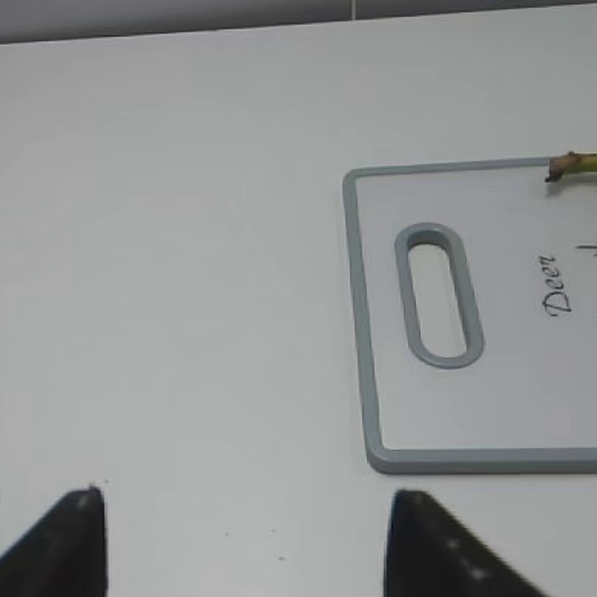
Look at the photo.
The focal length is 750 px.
From the tips of the fingers, how far forward along the approach axis is the board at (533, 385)? Roughly is fine.
Answer: 26 centimetres
How big is the sideways gap from the hand to the board, and which way? Roughly is fine.
Answer: right: 15 centimetres
